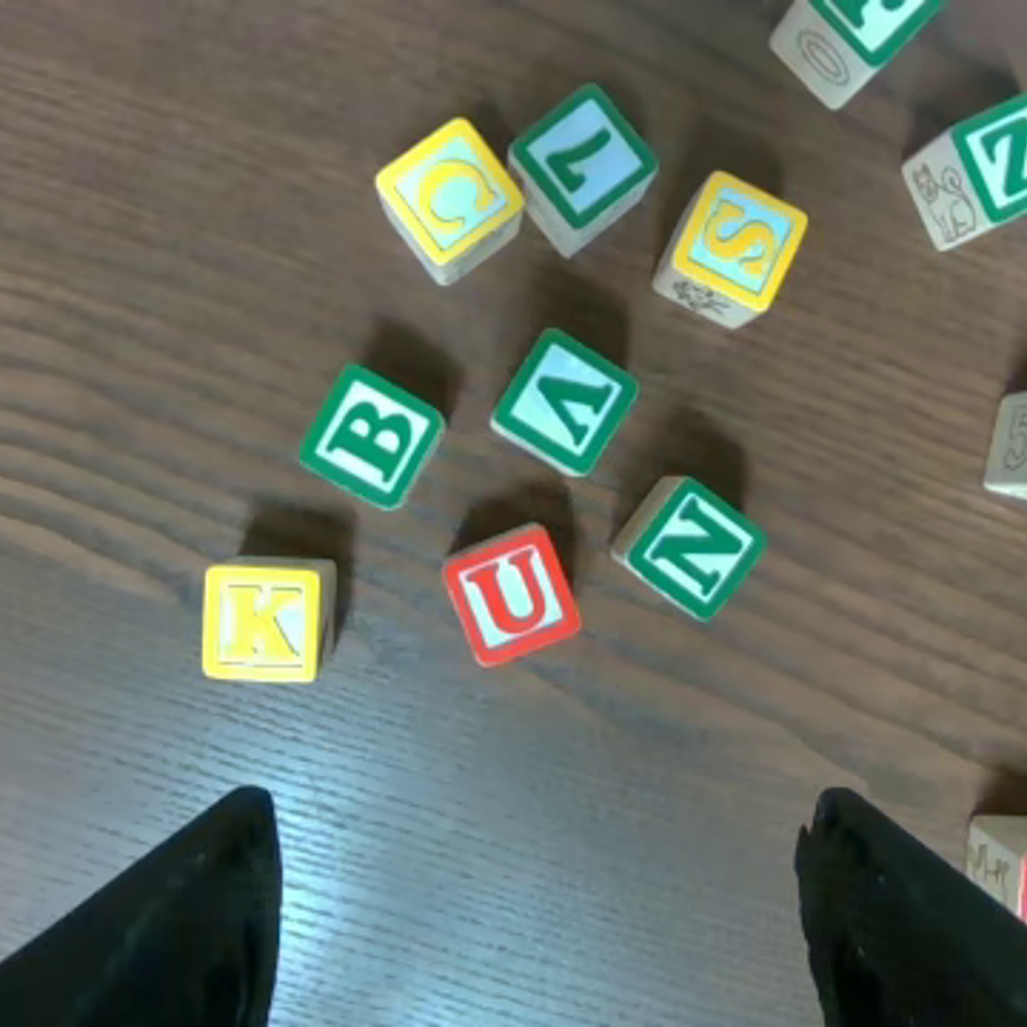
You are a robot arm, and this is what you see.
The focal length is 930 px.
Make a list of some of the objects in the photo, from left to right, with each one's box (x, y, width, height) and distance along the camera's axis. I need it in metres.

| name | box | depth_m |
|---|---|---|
| yellow letter block | [203, 559, 131, 123] | 0.245 |
| green letter block | [300, 365, 145, 143] | 0.246 |
| yellow letter block | [377, 117, 148, 168] | 0.245 |
| red letter block | [442, 525, 140, 143] | 0.249 |
| green letter block | [491, 328, 148, 148] | 0.248 |
| green letter block | [508, 86, 151, 171] | 0.247 |
| green letter block | [613, 476, 152, 146] | 0.252 |
| yellow letter block | [653, 171, 154, 157] | 0.250 |

